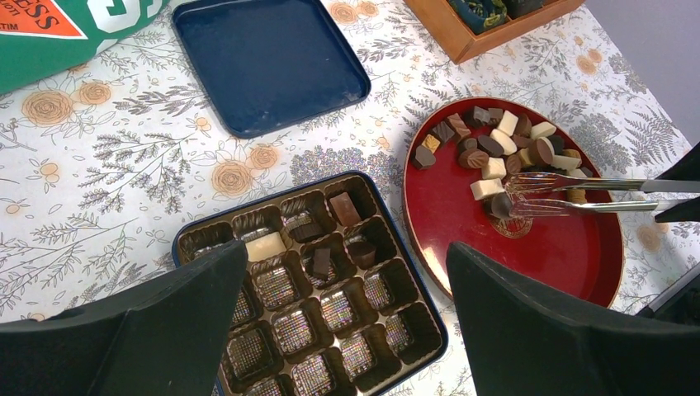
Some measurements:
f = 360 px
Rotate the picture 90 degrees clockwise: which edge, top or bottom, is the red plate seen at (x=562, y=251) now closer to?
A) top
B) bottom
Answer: B
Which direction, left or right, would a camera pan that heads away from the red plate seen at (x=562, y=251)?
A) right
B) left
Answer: B
